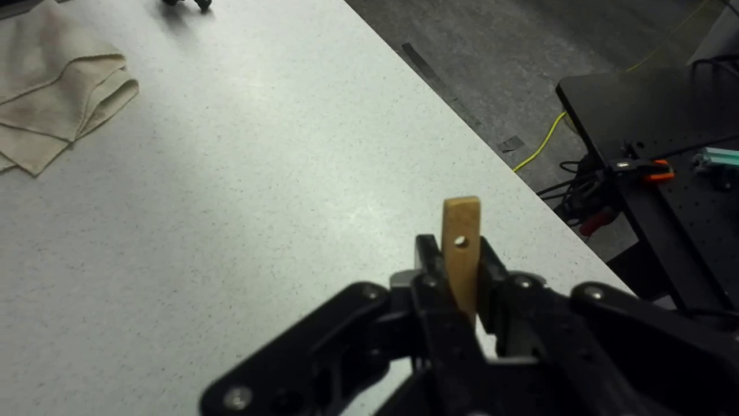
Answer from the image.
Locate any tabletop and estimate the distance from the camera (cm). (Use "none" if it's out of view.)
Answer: (260, 231), 37.0 centimeters
